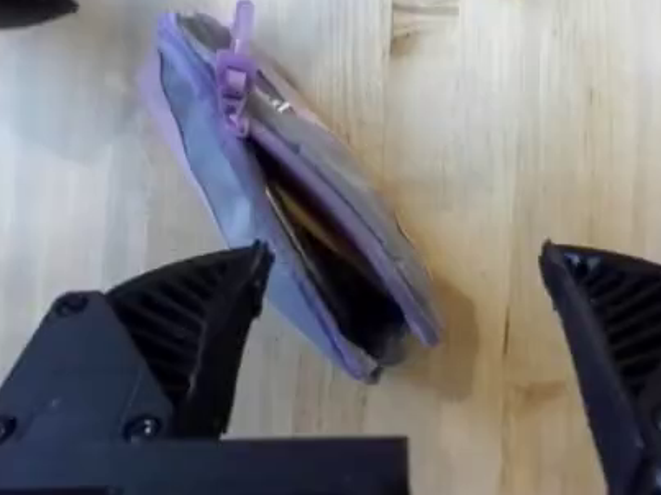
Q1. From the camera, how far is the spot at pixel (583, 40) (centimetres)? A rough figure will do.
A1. 40

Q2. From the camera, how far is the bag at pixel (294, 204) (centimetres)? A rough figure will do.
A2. 29

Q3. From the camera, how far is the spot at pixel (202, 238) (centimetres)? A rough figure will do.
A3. 37

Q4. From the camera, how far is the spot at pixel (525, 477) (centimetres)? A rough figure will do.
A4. 40

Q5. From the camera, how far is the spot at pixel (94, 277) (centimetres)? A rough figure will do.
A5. 36

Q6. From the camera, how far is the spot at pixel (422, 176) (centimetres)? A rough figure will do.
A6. 39

